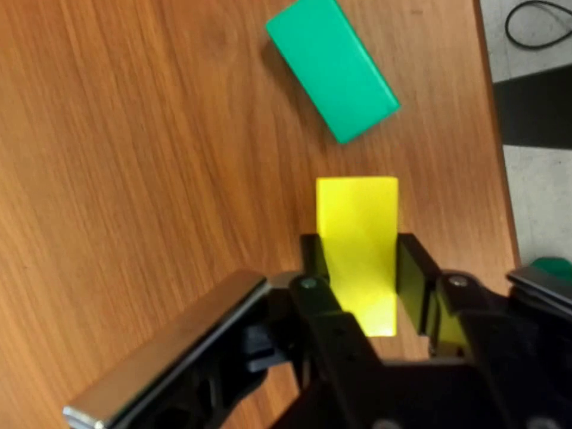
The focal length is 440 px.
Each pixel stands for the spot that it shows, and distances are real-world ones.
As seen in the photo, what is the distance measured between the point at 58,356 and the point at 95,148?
0.395 ft

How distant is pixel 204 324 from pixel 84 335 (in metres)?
0.17

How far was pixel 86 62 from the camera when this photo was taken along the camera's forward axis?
215 millimetres

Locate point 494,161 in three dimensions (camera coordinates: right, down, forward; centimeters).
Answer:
(9.9, -2.5, 20.7)

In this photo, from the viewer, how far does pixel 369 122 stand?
0.18m

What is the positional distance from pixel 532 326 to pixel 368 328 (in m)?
0.06

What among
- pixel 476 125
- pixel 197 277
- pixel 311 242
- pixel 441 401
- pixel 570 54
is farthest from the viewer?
pixel 570 54

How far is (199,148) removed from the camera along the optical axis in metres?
0.22

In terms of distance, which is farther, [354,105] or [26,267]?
[26,267]

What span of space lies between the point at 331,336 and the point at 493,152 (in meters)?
0.15

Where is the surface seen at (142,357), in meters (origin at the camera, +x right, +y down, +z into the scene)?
(-0.032, 0.032, 0.096)

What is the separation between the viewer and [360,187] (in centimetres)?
15.8

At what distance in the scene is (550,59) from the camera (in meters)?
0.88

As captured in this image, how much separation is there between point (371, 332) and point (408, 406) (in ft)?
0.29

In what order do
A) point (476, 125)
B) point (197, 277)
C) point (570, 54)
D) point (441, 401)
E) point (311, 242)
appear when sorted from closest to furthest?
1. point (441, 401)
2. point (311, 242)
3. point (476, 125)
4. point (197, 277)
5. point (570, 54)

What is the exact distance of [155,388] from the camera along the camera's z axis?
0.09m

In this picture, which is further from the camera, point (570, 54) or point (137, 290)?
point (570, 54)

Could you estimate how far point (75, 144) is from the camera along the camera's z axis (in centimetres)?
22.4

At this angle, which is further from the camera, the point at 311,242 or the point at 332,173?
the point at 332,173

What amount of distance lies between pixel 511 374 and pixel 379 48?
160 mm

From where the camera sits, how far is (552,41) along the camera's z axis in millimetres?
866

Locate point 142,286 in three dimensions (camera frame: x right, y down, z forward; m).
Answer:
(-0.077, 0.039, 0.235)

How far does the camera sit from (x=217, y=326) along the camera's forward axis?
0.346 feet
